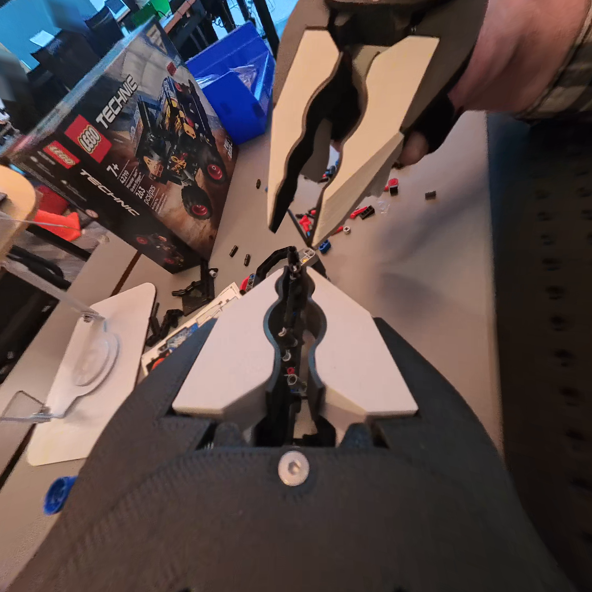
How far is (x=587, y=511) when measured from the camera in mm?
118

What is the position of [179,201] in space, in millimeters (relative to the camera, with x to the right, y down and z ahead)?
(-147, -120, 315)

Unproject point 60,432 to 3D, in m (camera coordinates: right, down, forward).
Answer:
(-0.290, 0.168, 0.307)

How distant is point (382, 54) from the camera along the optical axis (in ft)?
0.38

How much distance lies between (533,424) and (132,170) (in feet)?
1.27

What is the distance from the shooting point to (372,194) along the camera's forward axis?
0.507 feet

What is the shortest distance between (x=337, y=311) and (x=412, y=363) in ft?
0.11

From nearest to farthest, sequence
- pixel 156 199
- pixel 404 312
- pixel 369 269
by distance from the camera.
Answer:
pixel 404 312 < pixel 369 269 < pixel 156 199

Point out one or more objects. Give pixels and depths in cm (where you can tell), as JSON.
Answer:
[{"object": "lego box", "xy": [144, 154], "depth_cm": 27.6}, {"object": "grey table", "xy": [400, 288], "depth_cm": 22.5}, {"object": "grey beam", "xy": [308, 254]}, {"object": "long black lego assembly", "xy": [289, 320]}]

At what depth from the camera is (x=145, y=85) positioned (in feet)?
0.95

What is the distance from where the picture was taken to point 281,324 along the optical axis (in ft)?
0.36

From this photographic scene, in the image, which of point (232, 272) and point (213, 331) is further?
point (232, 272)

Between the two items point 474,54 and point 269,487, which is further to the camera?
point 474,54

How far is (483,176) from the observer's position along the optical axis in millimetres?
242

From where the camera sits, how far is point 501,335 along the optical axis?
173 millimetres

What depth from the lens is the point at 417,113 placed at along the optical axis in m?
0.11

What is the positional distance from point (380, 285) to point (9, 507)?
48.6 centimetres

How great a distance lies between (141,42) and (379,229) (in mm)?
356
